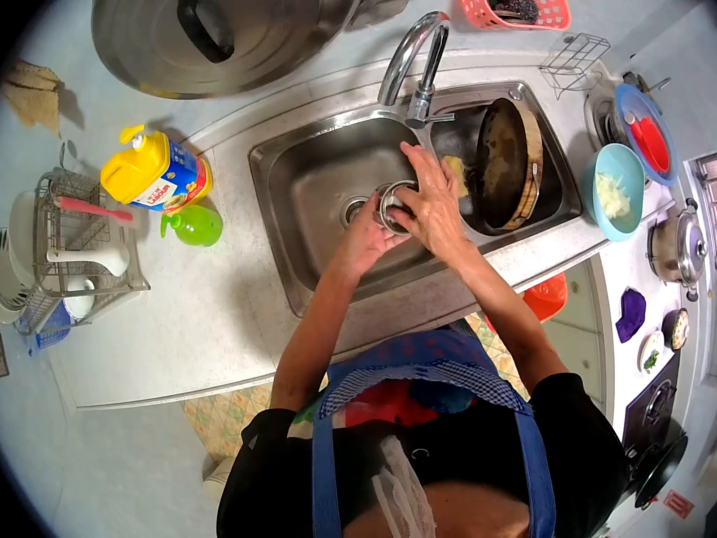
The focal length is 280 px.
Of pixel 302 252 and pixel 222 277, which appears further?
pixel 302 252

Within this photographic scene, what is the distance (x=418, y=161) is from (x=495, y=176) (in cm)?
35.3

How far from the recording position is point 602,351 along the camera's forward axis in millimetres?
603

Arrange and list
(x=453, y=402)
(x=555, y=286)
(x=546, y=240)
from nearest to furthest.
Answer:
1. (x=453, y=402)
2. (x=546, y=240)
3. (x=555, y=286)

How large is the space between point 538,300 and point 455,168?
1.516 ft

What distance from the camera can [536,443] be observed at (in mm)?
163

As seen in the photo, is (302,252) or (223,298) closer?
(223,298)

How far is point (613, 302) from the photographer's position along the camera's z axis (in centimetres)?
53.9

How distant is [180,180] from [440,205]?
1.606 ft

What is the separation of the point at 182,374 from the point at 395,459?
63.5 cm

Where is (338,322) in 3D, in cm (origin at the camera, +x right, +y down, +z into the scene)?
(-2.9, 7.6, 39.3)

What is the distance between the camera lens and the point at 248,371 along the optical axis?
552 mm

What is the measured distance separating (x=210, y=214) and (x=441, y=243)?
457 mm

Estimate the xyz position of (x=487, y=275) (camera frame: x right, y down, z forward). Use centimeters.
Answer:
(17.1, 0.9, 33.8)

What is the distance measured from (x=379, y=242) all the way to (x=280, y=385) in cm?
26.2

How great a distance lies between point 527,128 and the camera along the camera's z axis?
404 millimetres

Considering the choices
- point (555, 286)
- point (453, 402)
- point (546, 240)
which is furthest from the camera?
point (555, 286)

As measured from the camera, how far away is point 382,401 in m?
0.258

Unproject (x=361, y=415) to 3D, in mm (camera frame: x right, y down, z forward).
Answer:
(0, 140, 237)

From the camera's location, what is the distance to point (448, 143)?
0.715 meters

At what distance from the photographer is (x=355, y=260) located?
39.3 centimetres

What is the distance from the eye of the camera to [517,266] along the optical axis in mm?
520
